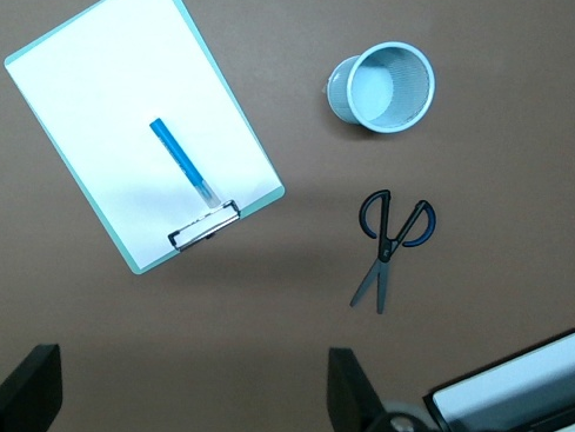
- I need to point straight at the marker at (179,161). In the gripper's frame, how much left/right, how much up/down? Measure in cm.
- You'd move 4.5 cm to the left and 5.3 cm up.
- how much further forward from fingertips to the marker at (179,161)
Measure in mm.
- Approximately 398 mm.
